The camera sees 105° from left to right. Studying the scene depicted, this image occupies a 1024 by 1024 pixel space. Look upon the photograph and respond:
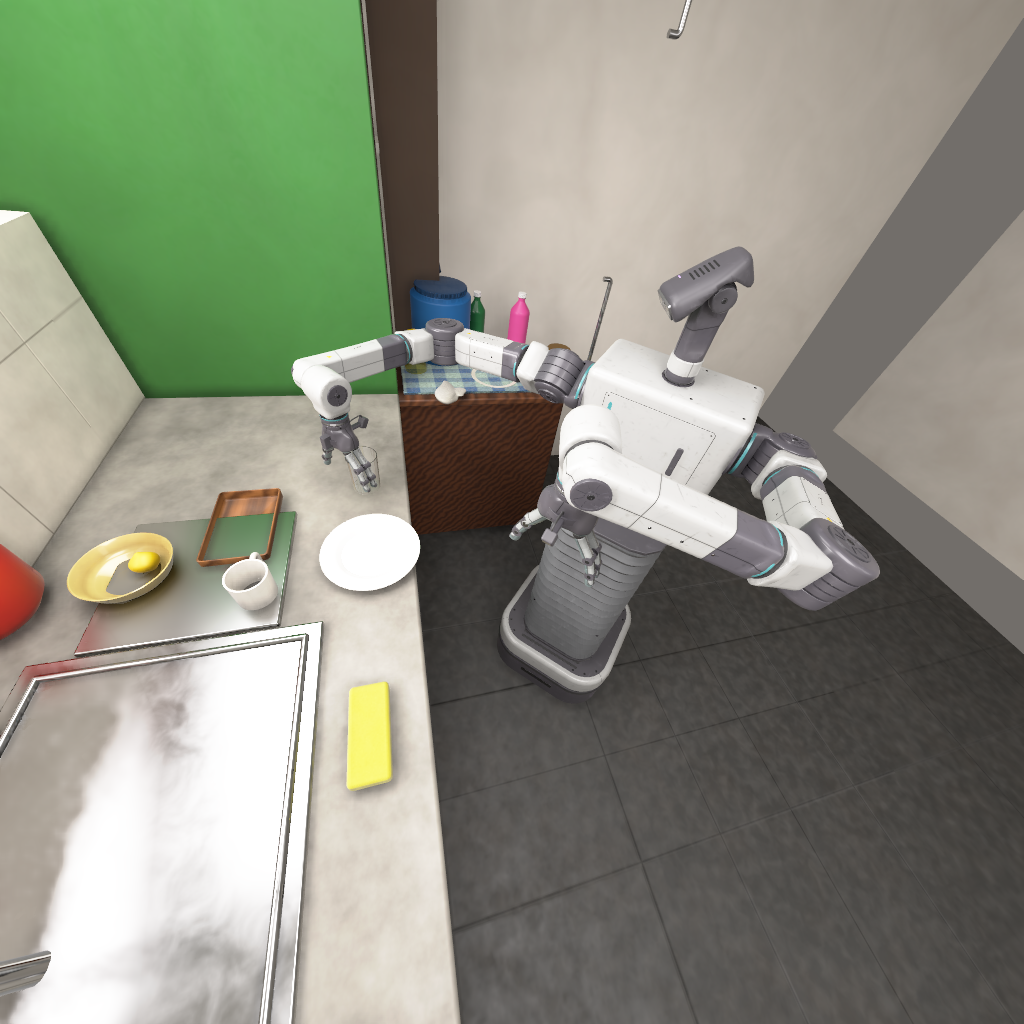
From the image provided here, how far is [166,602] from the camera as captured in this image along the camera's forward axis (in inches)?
31.54

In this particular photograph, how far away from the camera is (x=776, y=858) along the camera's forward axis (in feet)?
4.510

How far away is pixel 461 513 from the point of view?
80.03 inches

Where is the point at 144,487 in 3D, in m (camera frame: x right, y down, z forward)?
(-0.945, -0.063, 1.008)

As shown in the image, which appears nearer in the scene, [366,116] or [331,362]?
[331,362]

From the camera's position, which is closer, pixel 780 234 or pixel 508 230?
pixel 508 230

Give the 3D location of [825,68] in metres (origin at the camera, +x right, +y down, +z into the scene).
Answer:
(1.252, -1.771, 1.566)

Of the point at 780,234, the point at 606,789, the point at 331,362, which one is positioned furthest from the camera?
the point at 780,234

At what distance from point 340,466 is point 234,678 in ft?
2.011

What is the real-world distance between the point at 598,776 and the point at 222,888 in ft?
4.186

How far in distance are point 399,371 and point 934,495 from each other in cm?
380.9

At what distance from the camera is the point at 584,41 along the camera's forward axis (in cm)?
135.6

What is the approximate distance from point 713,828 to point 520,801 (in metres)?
0.704

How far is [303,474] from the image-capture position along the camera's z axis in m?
1.108

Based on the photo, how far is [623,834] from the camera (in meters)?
1.367

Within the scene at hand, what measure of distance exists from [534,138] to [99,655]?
205.8 centimetres

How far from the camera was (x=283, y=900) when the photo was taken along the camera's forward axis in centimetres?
54.1

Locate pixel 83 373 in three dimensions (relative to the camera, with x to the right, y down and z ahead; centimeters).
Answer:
(-110.8, -35.8, 101.4)

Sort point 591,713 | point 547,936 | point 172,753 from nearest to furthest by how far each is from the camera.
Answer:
point 172,753, point 547,936, point 591,713

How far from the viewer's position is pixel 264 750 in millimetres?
653

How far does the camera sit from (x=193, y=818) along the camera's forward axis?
586 mm

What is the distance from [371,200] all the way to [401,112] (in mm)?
409
